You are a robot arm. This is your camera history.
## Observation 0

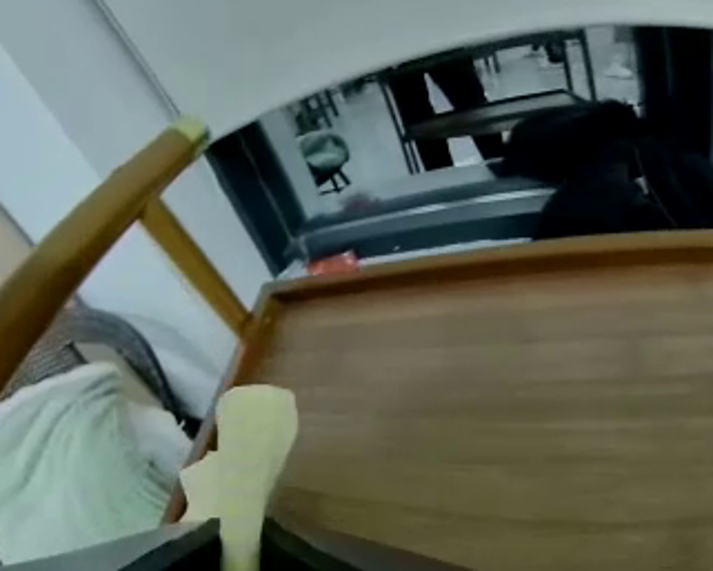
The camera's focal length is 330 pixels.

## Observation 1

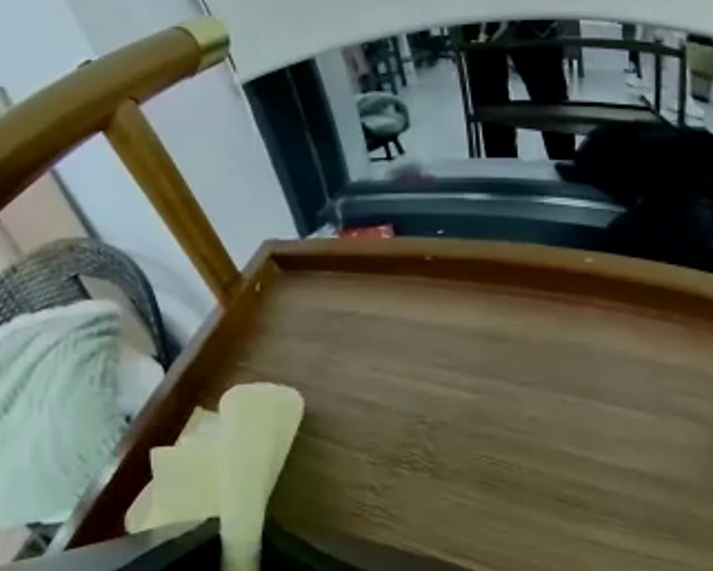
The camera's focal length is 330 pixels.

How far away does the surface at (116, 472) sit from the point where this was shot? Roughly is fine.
95 mm
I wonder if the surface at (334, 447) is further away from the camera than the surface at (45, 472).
nope
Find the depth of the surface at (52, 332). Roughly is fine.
416 mm
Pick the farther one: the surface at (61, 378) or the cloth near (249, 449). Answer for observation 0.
the surface at (61, 378)
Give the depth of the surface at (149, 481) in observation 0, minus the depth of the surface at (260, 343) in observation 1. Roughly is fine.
174 mm
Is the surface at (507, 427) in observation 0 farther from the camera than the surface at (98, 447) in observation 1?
nope
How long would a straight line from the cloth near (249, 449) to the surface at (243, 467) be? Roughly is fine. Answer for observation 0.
6 mm
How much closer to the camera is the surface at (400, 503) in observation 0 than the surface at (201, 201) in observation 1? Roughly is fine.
370 mm
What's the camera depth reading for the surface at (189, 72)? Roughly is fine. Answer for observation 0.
488 mm
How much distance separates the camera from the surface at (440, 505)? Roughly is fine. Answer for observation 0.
119 mm
